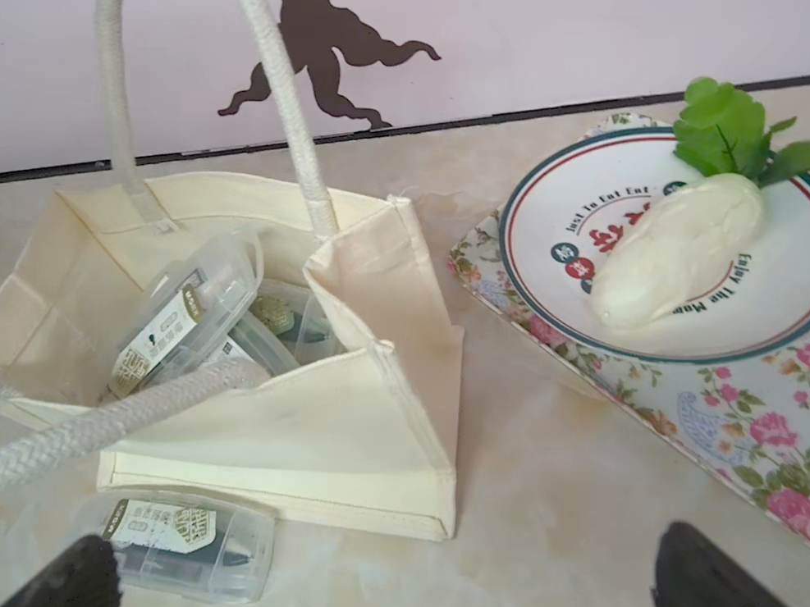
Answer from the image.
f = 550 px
(1) is the white radish farther than 20 centimeters from the gripper fingertips, measured straight-line? Return a boolean.
Solution: True
(2) Which way does the plate @ (600, 180) need to move, left or right, to be horizontally centred in the photo?
Solution: Left.
